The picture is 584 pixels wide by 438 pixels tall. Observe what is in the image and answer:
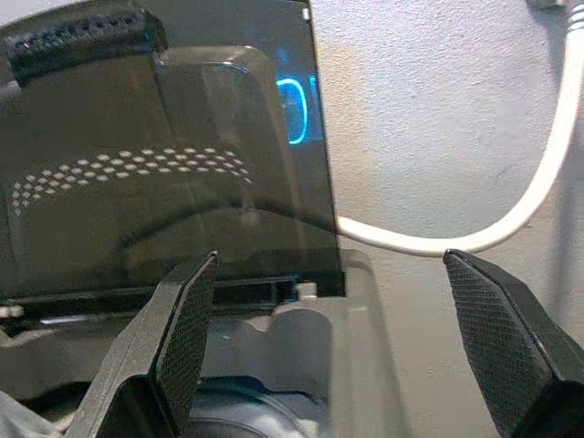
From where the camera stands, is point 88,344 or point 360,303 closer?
point 360,303

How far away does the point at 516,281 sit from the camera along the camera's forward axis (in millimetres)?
87

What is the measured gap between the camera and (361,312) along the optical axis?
29.3 cm

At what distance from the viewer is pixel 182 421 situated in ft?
0.251

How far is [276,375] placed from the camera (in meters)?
0.349

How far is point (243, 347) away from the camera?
0.356m

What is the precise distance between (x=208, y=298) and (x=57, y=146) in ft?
1.201

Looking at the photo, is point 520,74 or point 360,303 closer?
point 360,303

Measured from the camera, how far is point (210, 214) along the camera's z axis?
37.6cm

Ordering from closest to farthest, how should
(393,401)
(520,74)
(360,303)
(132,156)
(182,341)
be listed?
(182,341)
(393,401)
(360,303)
(132,156)
(520,74)

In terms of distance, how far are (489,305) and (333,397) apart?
0.518 ft

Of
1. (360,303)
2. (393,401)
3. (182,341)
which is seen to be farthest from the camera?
(360,303)

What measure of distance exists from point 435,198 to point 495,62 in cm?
17.4

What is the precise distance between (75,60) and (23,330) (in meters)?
0.296

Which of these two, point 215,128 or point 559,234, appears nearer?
point 215,128

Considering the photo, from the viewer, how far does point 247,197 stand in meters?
0.360

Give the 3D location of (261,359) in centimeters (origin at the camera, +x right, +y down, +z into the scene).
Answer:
(-3.0, 13.9, 35.1)

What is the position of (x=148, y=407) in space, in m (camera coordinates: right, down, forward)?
(-0.027, 0.036, 0.068)

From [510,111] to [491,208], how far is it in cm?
12.0

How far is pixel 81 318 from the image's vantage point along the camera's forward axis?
0.397 meters

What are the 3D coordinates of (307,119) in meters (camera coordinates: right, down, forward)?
(0.013, -0.084, 0.328)

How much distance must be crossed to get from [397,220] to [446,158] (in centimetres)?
10.0

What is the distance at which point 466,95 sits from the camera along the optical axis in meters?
0.448
